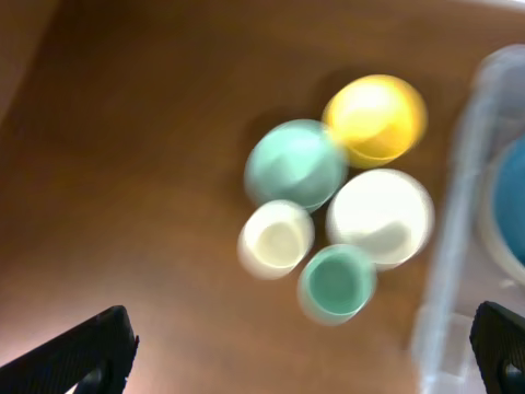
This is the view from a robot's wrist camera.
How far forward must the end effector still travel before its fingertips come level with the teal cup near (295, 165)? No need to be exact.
approximately 41 centimetres
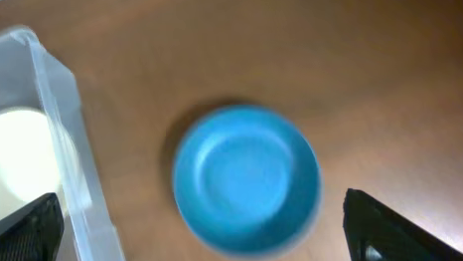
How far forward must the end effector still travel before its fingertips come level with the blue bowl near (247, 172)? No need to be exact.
approximately 32 centimetres
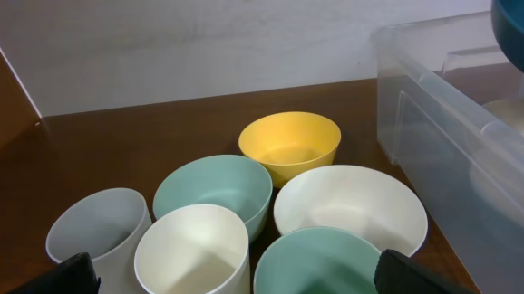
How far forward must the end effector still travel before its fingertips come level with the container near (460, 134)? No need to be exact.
approximately 12 centimetres
